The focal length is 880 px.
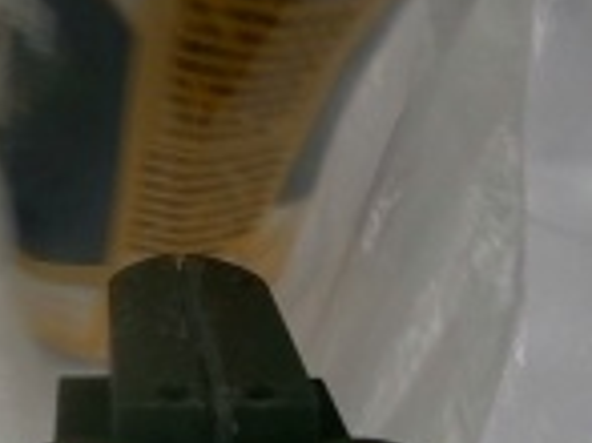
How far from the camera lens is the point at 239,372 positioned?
0.277ft

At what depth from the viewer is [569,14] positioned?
26.0cm

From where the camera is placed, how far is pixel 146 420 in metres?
0.078

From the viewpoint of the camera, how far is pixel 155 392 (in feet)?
0.263

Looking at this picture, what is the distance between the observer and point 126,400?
0.258ft

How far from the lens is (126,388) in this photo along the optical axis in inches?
3.17

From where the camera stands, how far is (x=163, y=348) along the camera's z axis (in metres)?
0.089
